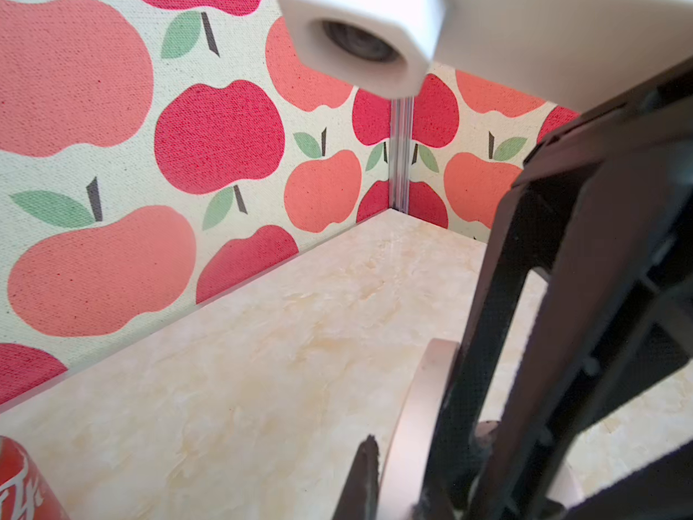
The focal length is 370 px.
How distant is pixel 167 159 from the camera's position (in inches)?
19.09

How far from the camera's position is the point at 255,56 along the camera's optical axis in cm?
52.2

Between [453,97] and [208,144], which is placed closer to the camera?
[208,144]

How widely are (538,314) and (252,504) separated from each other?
1.045 ft

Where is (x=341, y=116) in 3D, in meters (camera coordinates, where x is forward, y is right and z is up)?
(0.664, -0.006, 0.243)

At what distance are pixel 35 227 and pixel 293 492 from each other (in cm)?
35.3

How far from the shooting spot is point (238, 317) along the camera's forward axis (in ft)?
1.664

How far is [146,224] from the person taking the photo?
49.1 centimetres

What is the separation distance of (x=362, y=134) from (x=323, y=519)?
590 mm

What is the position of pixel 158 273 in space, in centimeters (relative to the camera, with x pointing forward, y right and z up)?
(51.8, -23.9, -1.4)

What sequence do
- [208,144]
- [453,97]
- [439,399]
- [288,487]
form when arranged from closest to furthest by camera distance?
[439,399] → [288,487] → [208,144] → [453,97]

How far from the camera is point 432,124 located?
72.3 cm

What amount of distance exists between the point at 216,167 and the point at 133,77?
13.1 centimetres

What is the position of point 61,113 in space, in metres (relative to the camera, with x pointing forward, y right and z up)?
(0.403, -0.278, 0.138)

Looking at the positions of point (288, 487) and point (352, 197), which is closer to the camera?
point (288, 487)

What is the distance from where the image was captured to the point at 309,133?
62.6 centimetres

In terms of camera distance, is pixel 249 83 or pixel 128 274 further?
pixel 249 83

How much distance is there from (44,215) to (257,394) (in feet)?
0.901

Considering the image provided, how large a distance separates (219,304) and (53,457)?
21.6cm

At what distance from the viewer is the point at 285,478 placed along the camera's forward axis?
12.98 inches

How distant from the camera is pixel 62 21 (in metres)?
0.383

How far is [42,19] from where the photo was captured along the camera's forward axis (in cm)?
37.4

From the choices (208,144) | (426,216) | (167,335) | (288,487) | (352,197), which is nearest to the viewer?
(288,487)
